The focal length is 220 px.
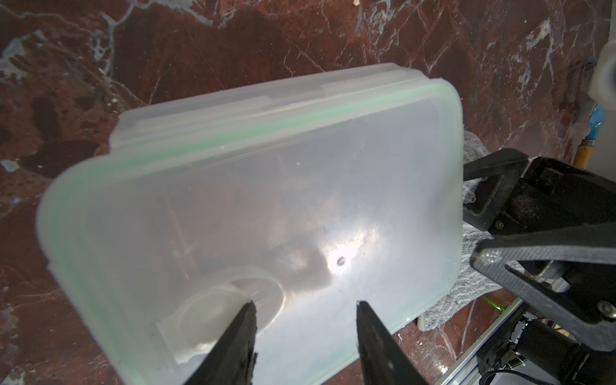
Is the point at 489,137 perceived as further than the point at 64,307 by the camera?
Yes

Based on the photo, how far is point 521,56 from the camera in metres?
0.25

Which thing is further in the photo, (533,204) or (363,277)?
(533,204)

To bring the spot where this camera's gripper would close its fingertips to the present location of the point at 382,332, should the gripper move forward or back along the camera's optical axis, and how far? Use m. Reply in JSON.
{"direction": "back", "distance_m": 0.022}

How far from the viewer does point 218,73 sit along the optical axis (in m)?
0.14

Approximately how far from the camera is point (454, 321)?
30.8 centimetres

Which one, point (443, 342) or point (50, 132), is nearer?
point (50, 132)

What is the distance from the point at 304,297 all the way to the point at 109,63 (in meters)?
0.17

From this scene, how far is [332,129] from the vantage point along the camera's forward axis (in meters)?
0.10

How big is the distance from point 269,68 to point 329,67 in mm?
48

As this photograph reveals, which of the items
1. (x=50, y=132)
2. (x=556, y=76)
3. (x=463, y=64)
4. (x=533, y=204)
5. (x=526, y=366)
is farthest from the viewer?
(x=526, y=366)

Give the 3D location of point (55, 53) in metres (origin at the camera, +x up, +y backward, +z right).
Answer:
(0.065, -0.109, -0.127)

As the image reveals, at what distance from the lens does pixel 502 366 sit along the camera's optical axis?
1.201ft

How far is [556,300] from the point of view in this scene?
113mm

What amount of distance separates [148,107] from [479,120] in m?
0.32

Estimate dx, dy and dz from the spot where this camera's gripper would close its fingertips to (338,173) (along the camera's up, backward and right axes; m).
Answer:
(0.059, -0.014, 0.017)

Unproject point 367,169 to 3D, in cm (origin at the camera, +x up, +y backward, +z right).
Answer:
(1.1, -11.3, 3.2)

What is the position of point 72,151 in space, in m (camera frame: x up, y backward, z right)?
(0.020, -0.118, -0.128)

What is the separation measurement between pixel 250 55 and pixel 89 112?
0.316 feet

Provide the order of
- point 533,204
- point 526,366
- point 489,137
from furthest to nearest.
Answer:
point 526,366, point 489,137, point 533,204

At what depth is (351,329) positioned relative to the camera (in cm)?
15.1

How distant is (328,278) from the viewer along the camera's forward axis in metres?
0.13

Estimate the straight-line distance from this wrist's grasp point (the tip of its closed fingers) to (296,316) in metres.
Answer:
0.04

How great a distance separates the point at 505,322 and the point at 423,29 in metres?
0.45

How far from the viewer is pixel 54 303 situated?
0.13 metres

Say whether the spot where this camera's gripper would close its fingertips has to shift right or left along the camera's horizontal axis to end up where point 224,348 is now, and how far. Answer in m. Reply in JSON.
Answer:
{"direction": "left", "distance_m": 0.026}

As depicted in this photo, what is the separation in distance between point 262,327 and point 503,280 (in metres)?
0.14
